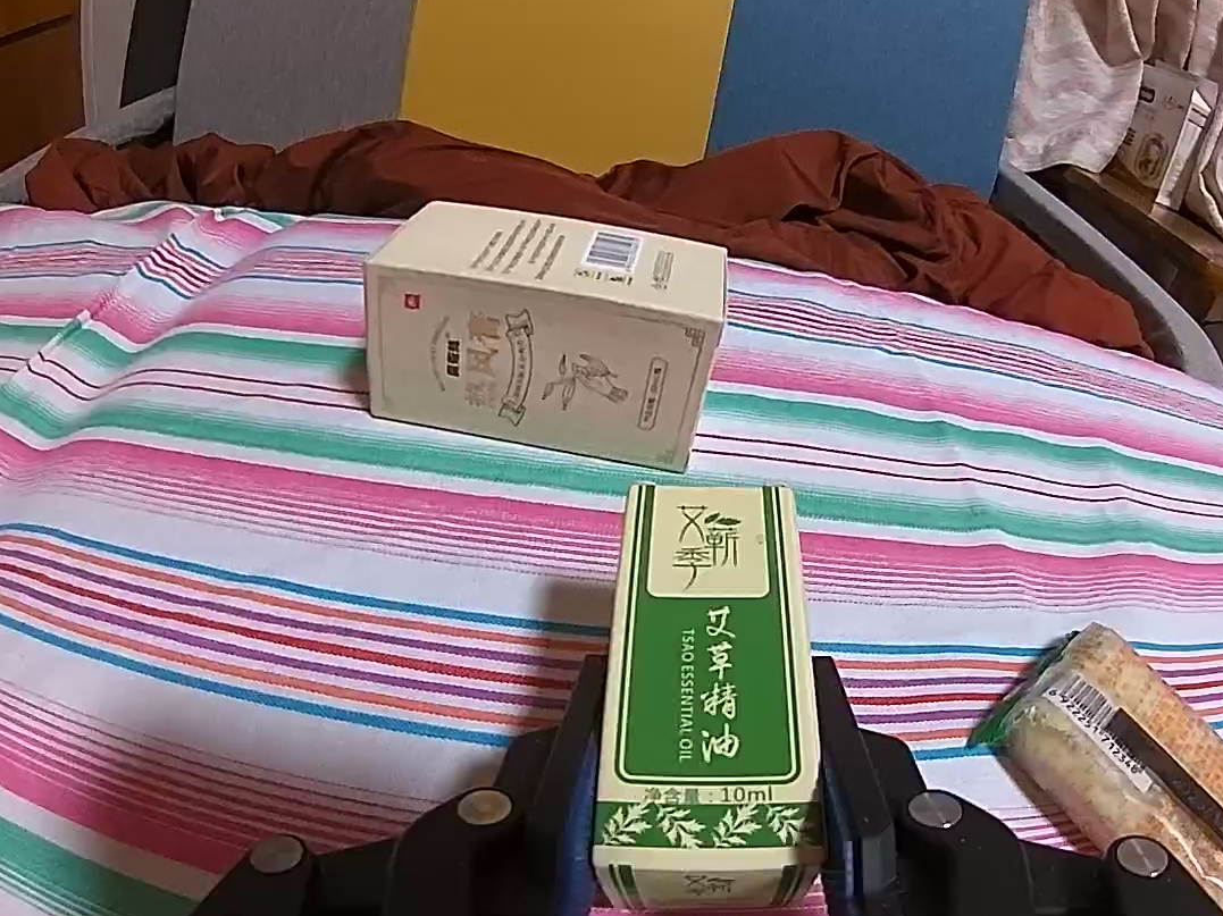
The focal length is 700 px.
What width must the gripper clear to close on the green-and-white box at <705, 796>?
Something like 0.030 meters.
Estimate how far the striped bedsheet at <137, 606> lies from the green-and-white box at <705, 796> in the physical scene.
Approximately 0.141 meters.
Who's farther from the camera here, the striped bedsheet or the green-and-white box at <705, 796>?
The striped bedsheet is more distant.
